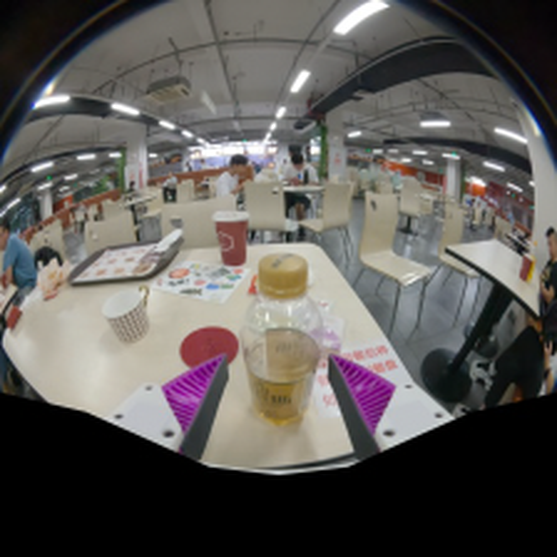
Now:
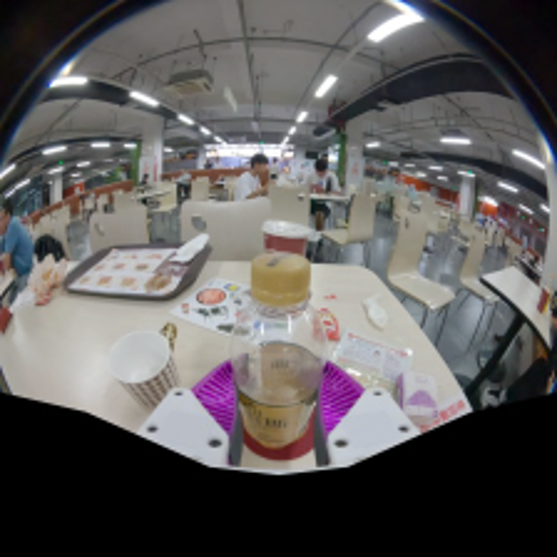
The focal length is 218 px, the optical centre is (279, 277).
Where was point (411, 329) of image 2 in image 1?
[340, 287]
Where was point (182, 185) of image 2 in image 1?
[168, 189]
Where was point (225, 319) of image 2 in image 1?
[186, 286]
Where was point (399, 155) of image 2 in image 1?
[381, 142]
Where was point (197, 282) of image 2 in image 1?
[171, 264]
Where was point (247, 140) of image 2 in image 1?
[230, 139]
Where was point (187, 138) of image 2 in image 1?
[170, 142]
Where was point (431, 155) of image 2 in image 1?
[414, 140]
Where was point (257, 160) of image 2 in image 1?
[235, 160]
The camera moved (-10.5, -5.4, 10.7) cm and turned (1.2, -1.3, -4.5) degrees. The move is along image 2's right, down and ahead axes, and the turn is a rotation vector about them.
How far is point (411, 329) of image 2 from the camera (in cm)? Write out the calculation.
In image 1: (340, 287)
Lens distortion: too large to triangulate
Estimated depth ≈ 33.8 cm
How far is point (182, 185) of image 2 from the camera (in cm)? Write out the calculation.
In image 1: (168, 189)
Lens distortion: too large to triangulate
Estimated depth ≈ 554.3 cm
